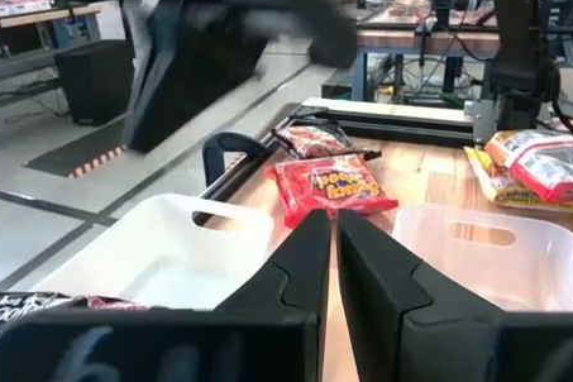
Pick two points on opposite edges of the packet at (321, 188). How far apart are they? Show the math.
Actual span ≈ 12.2 cm
Edges: (280, 196), (375, 179)
Span in the image = √((375 - 280)² + (196 - 179)²) = 97 px
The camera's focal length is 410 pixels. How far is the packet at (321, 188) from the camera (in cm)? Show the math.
Depth = focal length × actual span / span in the image = 410 × 12.2 / 97 = 51.6 cm
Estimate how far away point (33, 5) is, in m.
3.041
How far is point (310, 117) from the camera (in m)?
0.757
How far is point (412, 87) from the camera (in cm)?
301.1
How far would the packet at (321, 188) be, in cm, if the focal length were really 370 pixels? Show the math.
Depth = focal length × actual span / span in the image = 370 × 12.2 / 97 = 46.5 cm
